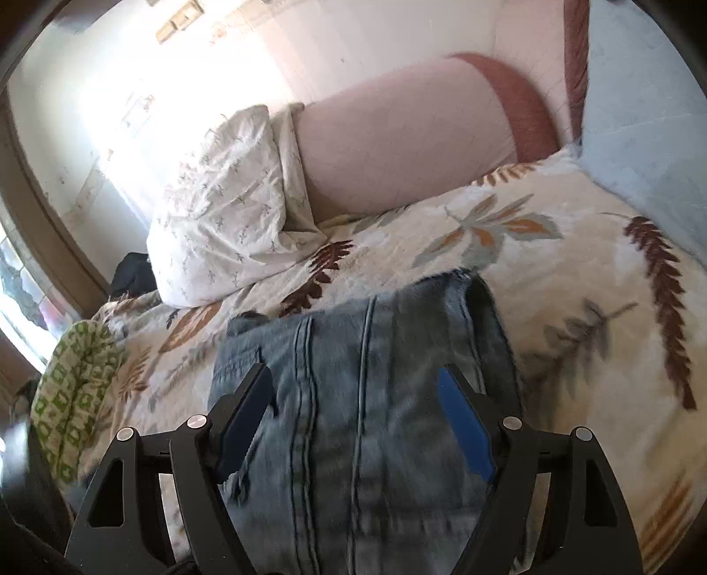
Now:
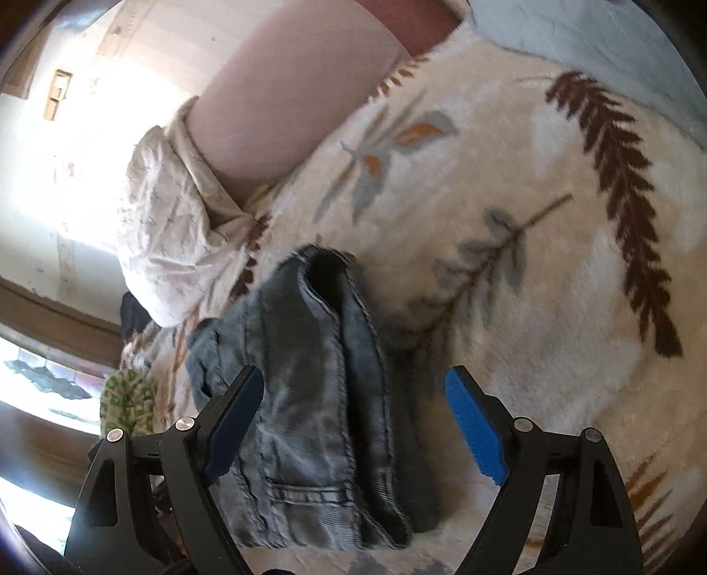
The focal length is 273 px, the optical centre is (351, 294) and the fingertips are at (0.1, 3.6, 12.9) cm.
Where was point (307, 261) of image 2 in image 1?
[468, 281]
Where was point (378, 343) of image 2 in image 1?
[515, 375]
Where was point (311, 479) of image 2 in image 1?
[433, 504]
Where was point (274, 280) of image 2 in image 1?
[412, 289]
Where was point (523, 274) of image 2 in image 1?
[609, 348]
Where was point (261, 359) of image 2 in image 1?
[386, 360]
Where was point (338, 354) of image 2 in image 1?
[478, 375]
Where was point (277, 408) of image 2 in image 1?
[398, 420]
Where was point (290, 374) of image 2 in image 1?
[420, 384]
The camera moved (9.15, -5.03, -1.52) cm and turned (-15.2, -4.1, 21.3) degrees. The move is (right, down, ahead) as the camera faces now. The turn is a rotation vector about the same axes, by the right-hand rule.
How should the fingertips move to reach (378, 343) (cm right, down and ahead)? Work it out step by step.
Same point in image 1: (515, 375)
Lens distortion: too large to triangulate
Depth by eye ≈ 13.7 cm
Right of the camera = (x − centre x) × depth / focal length = (378 − 351) × 13.7 / 273 = 1.4 cm
Down from the camera = (y − centre y) × depth / focal length = (343 − 294) × 13.7 / 273 = 2.5 cm
Offset = (right, down, depth) − fingertips = (1.4, 2.5, 13.7) − (0.1, 3.6, 12.9) = (1.3, -1.1, 0.8) cm
Would closing now pinch that exact spot? maybe
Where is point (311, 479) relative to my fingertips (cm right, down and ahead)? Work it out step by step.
Same point in image 1: (433, 504)
Lens distortion: too large to triangulate
Depth by eye ≈ 11.7 cm
Right of the camera ≈ -2.0 cm
Down from the camera ≈ 9.6 cm
Offset = (right, down, depth) − fingertips = (-2.0, 9.6, 11.7) − (0.1, 3.6, 12.9) = (-2.1, 6.0, -1.2) cm
Would closing now pinch that exact spot? no
